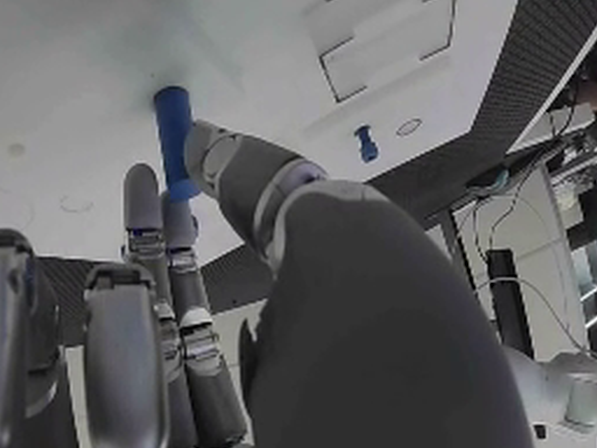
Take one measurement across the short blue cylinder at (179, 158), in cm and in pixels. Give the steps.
Actual span ≈ 4.6 cm
Opposite edges: (169, 87), (186, 198)
Span in pixels = √((186 - 169)² + (198 - 87)²) = 112 px
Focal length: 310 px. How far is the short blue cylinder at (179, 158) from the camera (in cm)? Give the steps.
Depth = focal length × actual span / span in pixels = 310 × 4.6 / 112 = 12.7 cm
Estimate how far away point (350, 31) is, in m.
0.119
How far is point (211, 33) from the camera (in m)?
0.119
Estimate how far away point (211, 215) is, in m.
0.300
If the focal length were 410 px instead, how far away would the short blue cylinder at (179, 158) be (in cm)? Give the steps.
Depth = focal length × actual span / span in pixels = 410 × 4.6 / 112 = 16.8 cm
